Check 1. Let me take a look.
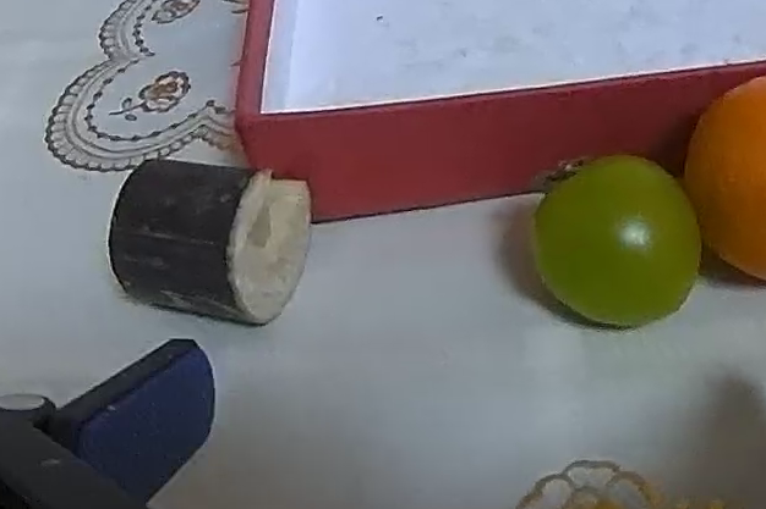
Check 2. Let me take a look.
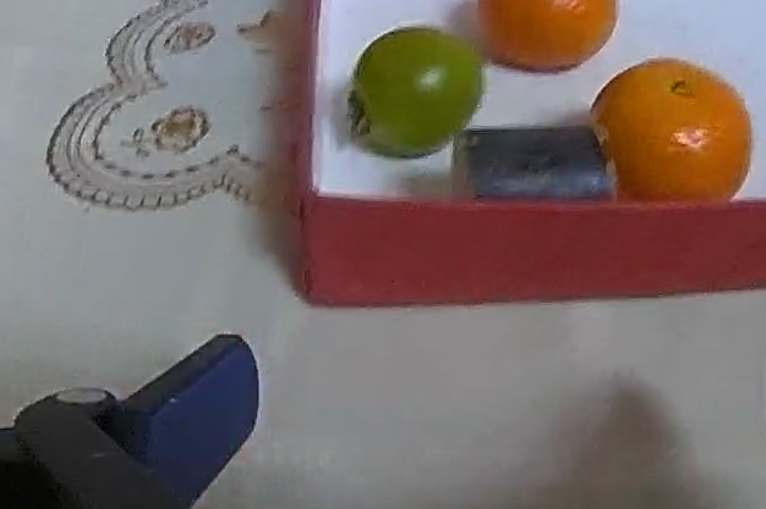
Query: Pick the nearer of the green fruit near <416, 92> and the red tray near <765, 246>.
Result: The red tray.
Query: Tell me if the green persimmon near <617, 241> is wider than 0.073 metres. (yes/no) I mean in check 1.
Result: No.
